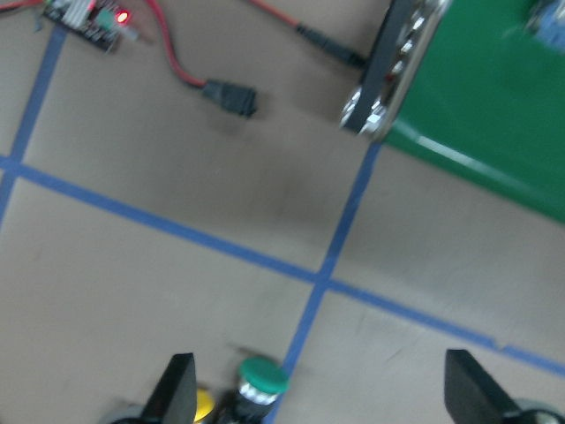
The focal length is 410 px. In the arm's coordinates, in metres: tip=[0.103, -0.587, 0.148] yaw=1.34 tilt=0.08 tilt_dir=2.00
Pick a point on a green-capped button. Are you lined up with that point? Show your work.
Green-capped button: at (263, 374)
Where the gripper would land: (289, 276)
Offset right in the image ≈ -0.022 m
Offset up in the image ≈ -0.065 m
Image right, in the arm's axes = (cos(yaw), sin(yaw)) = (cos(1.34), sin(1.34)) = (0.229, 0.973)
Image up, in the arm's axes = (-sin(yaw), cos(yaw)) = (-0.973, 0.229)
Move = offset right * image right + offset up * image up = -0.022 * (0.229, 0.973) + (-0.065) * (-0.973, 0.229) = (0.058, -0.036) m
Target = tip + move = (0.103, -0.587) + (0.058, -0.036) = (0.161, -0.623) m
Length of the move = sqrt(0.058^2 + (-0.036)^2) = 0.068 m
Lined up (within 0.02 m)? 0.068 >= 0.02, so no
